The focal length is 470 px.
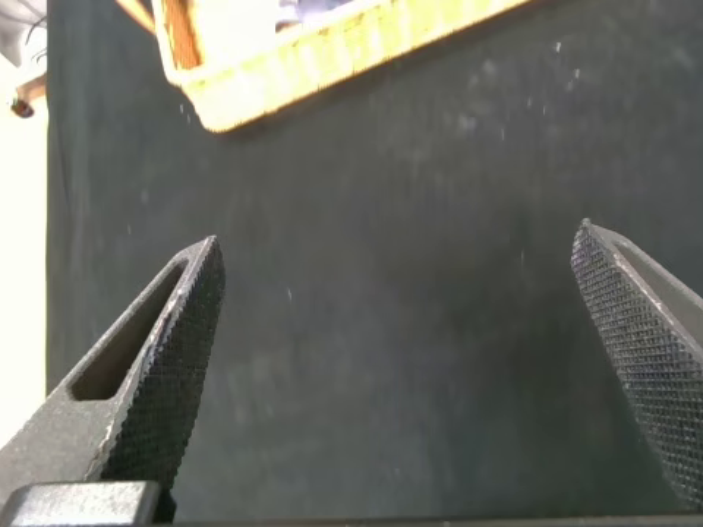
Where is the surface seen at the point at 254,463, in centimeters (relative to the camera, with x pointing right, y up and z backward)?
(-6.7, -13.7, -32.5)

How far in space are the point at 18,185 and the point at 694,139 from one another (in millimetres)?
2298

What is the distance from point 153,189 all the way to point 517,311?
35.5 centimetres

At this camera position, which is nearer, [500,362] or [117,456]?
[117,456]

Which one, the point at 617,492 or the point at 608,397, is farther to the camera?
the point at 608,397

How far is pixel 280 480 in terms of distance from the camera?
31.5 cm

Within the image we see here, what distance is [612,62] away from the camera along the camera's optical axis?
1.318 feet

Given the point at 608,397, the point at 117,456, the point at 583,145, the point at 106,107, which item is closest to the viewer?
the point at 117,456

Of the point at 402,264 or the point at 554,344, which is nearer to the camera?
the point at 554,344

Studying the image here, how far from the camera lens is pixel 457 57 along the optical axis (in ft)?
1.461

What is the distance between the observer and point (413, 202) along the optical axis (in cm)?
38.7

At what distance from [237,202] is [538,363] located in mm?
283

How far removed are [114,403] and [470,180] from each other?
34.7 centimetres

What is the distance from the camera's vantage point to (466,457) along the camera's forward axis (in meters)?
0.296

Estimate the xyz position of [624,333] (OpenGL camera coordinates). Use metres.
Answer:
(0.060, -0.015, -0.102)

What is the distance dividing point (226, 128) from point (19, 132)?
7.033 ft

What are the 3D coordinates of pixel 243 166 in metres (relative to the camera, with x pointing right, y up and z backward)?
(-0.102, 0.092, -0.449)

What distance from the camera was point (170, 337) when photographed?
0.313 ft

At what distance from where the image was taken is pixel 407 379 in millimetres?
326

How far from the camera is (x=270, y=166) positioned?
17.37 inches

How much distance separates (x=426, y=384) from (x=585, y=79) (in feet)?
0.965

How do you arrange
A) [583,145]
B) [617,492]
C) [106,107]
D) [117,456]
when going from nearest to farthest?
[117,456] < [617,492] < [583,145] < [106,107]

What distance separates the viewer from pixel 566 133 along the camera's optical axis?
0.383 m
